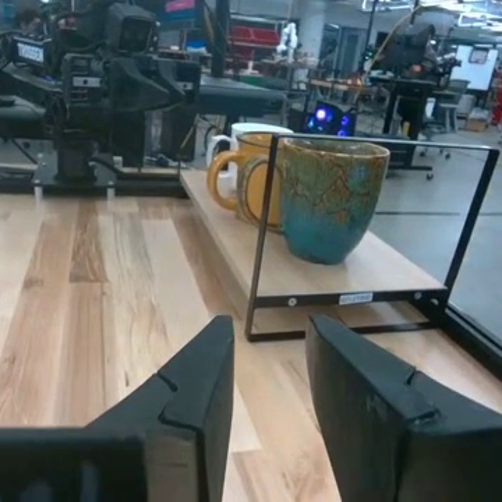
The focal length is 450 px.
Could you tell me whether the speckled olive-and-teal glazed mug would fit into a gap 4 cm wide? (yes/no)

no

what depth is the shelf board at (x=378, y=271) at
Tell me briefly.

The shelf board at (x=378, y=271) sits 46 cm from the camera.

